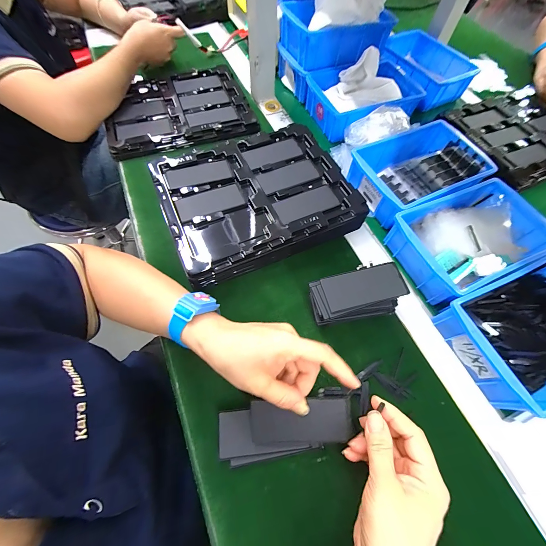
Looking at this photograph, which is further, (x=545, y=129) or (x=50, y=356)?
(x=545, y=129)

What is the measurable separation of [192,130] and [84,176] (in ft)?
1.257

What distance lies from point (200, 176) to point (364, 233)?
275 millimetres

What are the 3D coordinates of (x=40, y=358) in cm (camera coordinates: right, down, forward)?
(-19.8, 7.3, 21.9)

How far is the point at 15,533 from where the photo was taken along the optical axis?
14.9cm

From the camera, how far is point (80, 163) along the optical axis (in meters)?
0.650

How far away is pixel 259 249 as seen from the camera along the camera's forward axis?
349mm

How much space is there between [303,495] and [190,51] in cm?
84.2

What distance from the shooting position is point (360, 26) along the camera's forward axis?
472 millimetres

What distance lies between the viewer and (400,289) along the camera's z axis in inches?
12.10

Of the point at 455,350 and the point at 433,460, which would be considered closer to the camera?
the point at 433,460

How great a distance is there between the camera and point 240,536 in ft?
0.818

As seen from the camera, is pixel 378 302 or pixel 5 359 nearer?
pixel 5 359

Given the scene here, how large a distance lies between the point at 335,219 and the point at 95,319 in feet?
1.111

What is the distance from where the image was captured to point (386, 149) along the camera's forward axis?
44.2 cm

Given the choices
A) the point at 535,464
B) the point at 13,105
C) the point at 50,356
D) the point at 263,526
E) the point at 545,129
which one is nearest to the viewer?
the point at 50,356

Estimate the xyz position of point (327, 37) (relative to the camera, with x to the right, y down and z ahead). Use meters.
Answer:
(0.099, -0.423, 0.462)

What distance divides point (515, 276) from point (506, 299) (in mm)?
43

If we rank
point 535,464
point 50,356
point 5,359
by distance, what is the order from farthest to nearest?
1. point 535,464
2. point 50,356
3. point 5,359

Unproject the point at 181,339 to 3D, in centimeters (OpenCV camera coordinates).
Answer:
(-9.2, 6.7, 25.8)

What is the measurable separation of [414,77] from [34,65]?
2.273ft

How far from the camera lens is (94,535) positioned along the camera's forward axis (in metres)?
0.174

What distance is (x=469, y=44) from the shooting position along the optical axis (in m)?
0.740
